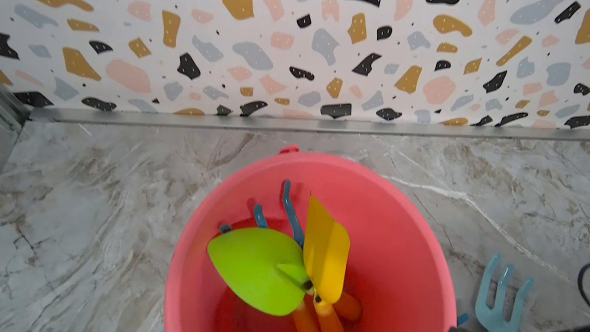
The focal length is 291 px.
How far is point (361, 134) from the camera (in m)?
0.50
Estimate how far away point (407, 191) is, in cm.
46.5
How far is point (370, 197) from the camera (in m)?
0.27
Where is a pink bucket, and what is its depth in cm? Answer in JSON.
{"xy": [411, 226], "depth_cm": 24.9}
